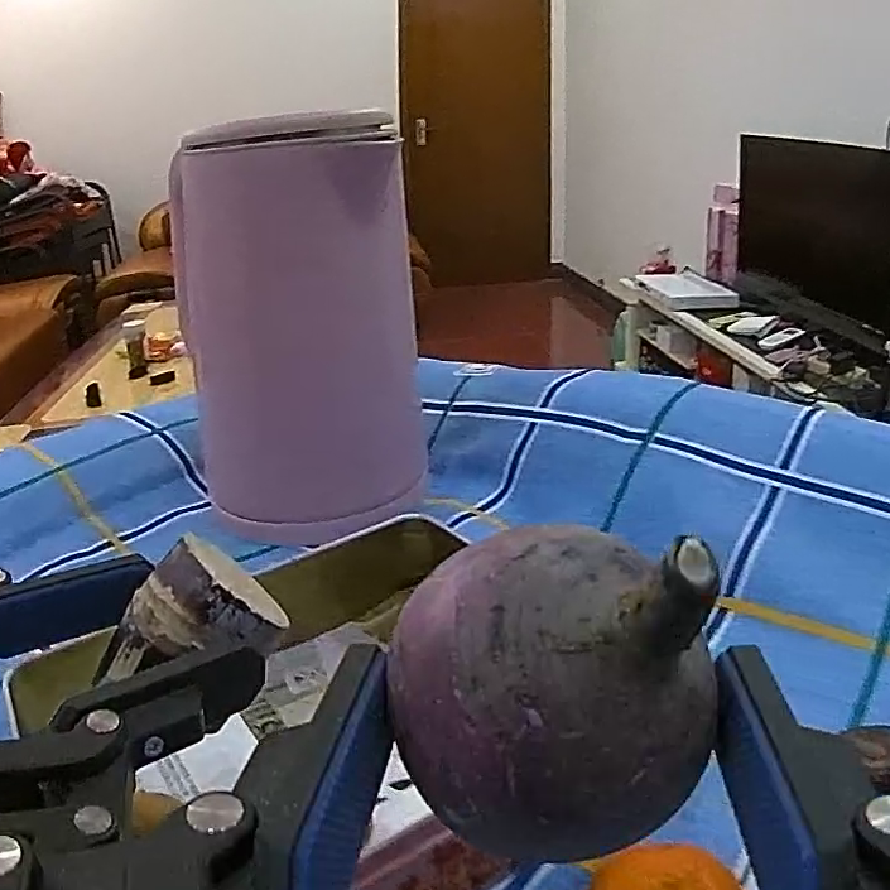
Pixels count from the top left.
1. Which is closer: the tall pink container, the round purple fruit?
round purple fruit
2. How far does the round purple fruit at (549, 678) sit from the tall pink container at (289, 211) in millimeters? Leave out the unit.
320
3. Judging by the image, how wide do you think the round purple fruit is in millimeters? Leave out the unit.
45
